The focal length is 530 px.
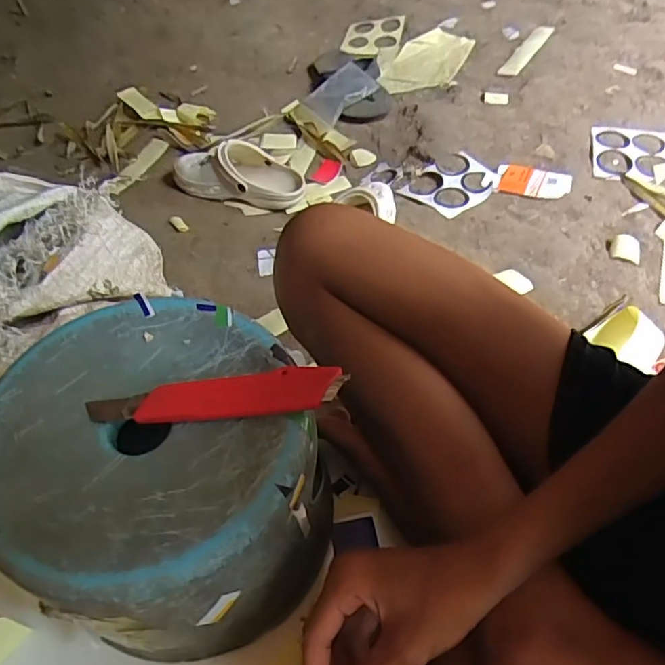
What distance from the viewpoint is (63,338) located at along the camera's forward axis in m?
0.395

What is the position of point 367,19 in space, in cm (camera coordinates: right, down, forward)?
(8.4, -73.5, 138.4)

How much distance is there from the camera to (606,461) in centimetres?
33.6

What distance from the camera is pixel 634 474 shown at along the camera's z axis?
0.330 meters

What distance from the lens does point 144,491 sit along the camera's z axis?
321 millimetres

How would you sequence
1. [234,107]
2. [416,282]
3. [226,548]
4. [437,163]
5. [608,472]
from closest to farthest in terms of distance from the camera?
1. [226,548]
2. [608,472]
3. [416,282]
4. [437,163]
5. [234,107]

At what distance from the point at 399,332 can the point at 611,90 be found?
34.55 inches

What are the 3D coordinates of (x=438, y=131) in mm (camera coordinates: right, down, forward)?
(188, -351, 1005)

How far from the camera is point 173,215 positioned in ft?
3.116

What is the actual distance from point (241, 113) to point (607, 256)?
2.601 ft

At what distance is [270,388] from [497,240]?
0.584m

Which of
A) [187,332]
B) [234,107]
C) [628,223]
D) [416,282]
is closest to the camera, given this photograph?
[187,332]

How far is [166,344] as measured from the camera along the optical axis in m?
0.392

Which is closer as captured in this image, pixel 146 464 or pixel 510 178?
pixel 146 464

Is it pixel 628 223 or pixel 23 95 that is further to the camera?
pixel 23 95

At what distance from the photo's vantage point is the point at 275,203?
962mm

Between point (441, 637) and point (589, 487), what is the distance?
13.3cm

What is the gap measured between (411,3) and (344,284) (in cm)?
116.7

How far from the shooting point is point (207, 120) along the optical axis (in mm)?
1157

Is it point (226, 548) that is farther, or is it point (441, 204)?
point (441, 204)

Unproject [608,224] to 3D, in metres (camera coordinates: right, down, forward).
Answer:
(0.418, -0.158, 0.838)

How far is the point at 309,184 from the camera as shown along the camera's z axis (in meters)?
0.985

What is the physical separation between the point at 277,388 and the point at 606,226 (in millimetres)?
690
